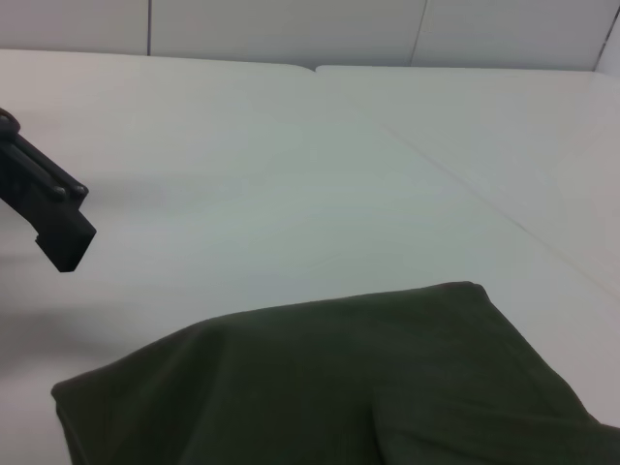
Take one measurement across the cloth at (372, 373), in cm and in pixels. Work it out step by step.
Actual span ≈ 21.6 cm
Opposite edges: (84, 373), (556, 373)
Apparent span = 556 - 84 = 472 px
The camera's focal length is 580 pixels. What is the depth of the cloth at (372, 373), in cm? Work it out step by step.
Depth = focal length · actual span / apparent span = 580 · 21.6 / 472 = 26.5 cm
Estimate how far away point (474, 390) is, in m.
0.264
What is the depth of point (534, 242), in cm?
46.8
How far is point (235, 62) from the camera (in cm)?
75.8
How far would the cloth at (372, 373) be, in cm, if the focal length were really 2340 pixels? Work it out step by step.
Depth = focal length · actual span / apparent span = 2340 · 21.6 / 472 = 107.1 cm
